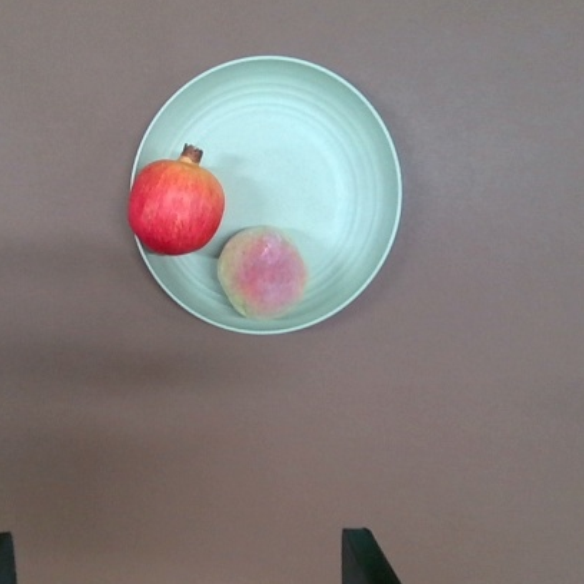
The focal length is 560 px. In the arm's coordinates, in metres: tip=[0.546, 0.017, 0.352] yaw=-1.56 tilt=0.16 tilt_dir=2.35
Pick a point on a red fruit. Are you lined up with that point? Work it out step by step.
Red fruit: at (175, 198)
Spot straight below the gripper: (243, 317)
Gap right in the image ≈ -0.052 m
Gap up in the image ≈ 0.103 m
Image right, in the arm's axes = (cos(yaw), sin(yaw)) = (cos(-1.56), sin(-1.56)) = (0.011, -1.000)
Image up, in the arm's axes = (-sin(yaw), cos(yaw)) = (1.000, 0.011)
Move = gap right · image right + gap up · image up = -0.052 · (0.011, -1.000) + 0.103 · (1.000, 0.011) = (0.102, 0.053) m
New position = tip + move = (0.546, 0.017) + (0.102, 0.053) = (0.648, 0.070) m
Distance to move = √(0.102² + 0.053²) = 0.115 m
Lined up (within 0.02 m)? 0.115 ≥ 0.02, so no
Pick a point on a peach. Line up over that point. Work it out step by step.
Peach: at (261, 264)
Spot straight below the gripper: (243, 317)
Gap right in the image ≈ 0.017 m
Gap up in the image ≈ 0.051 m
Image right, in the arm's axes = (cos(yaw), sin(yaw)) = (cos(-1.56), sin(-1.56)) = (0.011, -1.000)
Image up, in the arm's axes = (-sin(yaw), cos(yaw)) = (1.000, 0.011)
Move = gap right · image right + gap up · image up = 0.017 · (0.011, -1.000) + 0.051 · (1.000, 0.011) = (0.051, -0.016) m
New position = tip + move = (0.546, 0.017) + (0.051, -0.016) = (0.597, 0.001) m
Distance to move = √(0.051² + (-0.016)²) = 0.053 m
Lined up before the move (within 0.02 m)? 0.053 ≥ 0.02, so no
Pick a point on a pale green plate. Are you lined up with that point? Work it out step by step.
Pale green plate: at (299, 149)
Spot straight below the gripper: (243, 317)
Gap right in the image ≈ 0.048 m
Gap up in the image ≈ 0.142 m
Image right, in the arm's axes = (cos(yaw), sin(yaw)) = (cos(-1.56), sin(-1.56)) = (0.011, -1.000)
Image up, in the arm's axes = (-sin(yaw), cos(yaw)) = (1.000, 0.011)
Move = gap right · image right + gap up · image up = 0.048 · (0.011, -1.000) + 0.142 · (1.000, 0.011) = (0.143, -0.046) m
New position = tip + move = (0.546, 0.017) + (0.143, -0.046) = (0.689, -0.029) m
Distance to move = √(0.143² + (-0.046)²) = 0.150 m
Lined up (within 0.02 m)? 0.150 ≥ 0.02, so no
